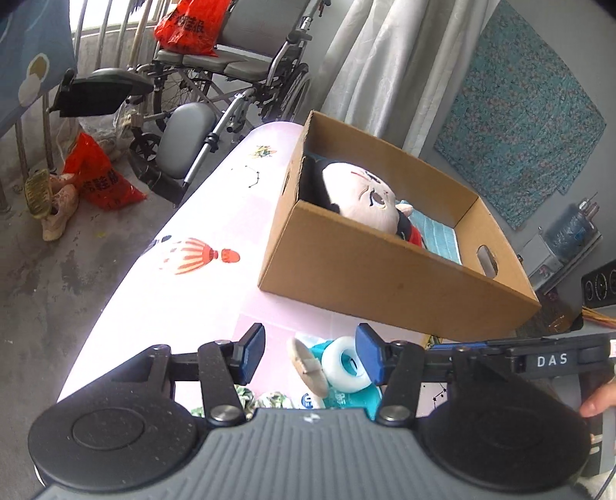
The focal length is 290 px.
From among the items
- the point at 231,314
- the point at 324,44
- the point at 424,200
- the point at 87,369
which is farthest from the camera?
the point at 324,44

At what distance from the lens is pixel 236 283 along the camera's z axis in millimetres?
284

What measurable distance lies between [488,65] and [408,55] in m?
0.882

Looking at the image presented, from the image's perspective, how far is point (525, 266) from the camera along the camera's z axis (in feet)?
5.489

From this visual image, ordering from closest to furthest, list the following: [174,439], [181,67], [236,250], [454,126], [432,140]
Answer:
[174,439] → [236,250] → [181,67] → [432,140] → [454,126]

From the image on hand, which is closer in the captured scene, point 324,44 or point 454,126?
point 324,44

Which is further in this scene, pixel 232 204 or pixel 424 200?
pixel 424 200

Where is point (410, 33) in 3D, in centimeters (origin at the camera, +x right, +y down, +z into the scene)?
(30.2, -67.1, 61.4)

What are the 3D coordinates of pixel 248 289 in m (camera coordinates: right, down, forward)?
(-0.061, 0.030, 0.284)

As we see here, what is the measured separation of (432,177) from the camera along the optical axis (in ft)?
1.552

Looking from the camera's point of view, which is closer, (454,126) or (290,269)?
(290,269)

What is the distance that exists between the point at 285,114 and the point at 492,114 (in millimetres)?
1165

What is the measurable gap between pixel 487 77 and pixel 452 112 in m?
0.313

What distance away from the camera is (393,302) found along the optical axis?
0.278 m

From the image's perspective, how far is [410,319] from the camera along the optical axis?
0.982ft

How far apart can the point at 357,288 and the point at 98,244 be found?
0.864 meters

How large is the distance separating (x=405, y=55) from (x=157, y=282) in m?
0.868

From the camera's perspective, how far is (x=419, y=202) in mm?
509

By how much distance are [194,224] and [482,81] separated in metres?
1.617

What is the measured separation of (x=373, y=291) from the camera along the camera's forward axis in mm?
266

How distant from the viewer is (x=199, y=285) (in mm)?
265

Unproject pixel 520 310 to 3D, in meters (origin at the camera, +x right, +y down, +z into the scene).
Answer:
(0.269, 0.065, 0.289)

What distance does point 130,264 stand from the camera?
0.752m
